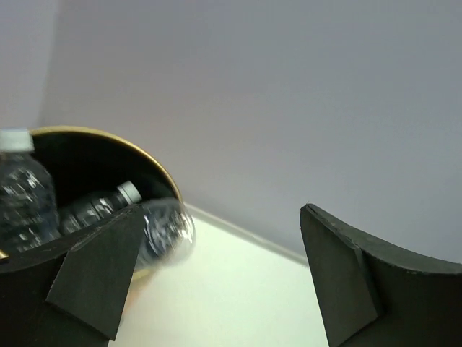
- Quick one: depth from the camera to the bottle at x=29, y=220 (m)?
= 0.261
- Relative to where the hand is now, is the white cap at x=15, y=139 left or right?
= left
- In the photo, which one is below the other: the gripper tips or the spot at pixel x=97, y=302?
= the spot at pixel x=97, y=302
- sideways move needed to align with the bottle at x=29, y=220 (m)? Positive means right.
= -0.184
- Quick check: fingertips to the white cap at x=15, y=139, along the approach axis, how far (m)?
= 0.114
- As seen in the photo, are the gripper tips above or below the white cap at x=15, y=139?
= below
